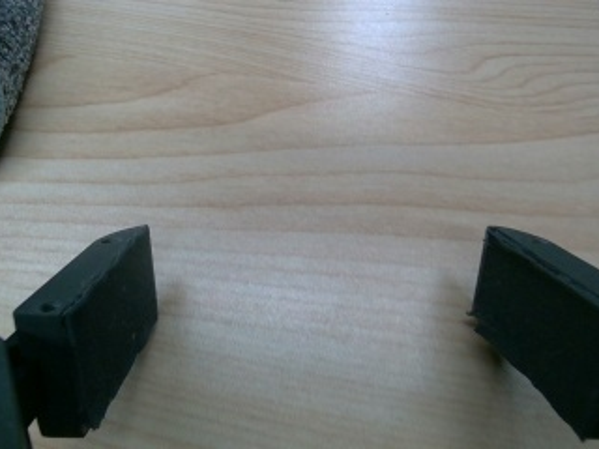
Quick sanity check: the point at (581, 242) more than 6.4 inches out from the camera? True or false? false
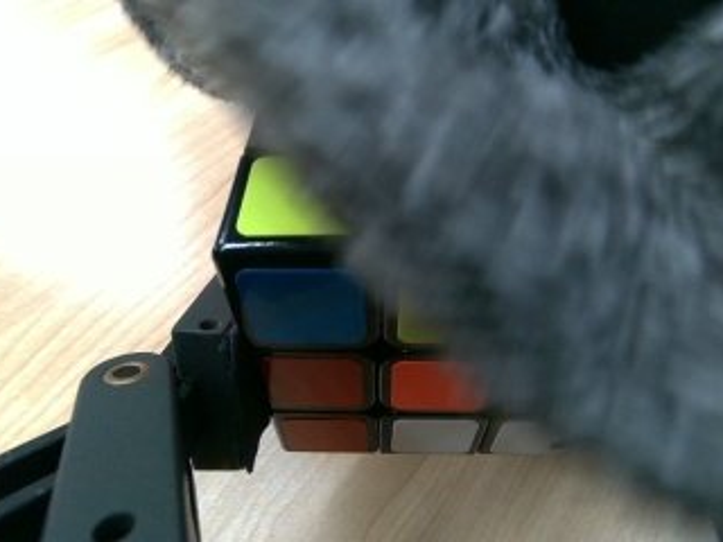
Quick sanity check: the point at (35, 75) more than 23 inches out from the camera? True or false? false
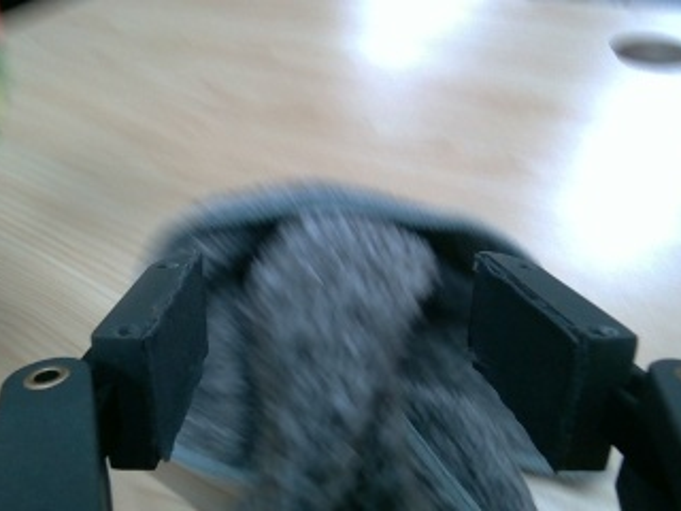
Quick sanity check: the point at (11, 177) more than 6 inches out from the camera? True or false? true
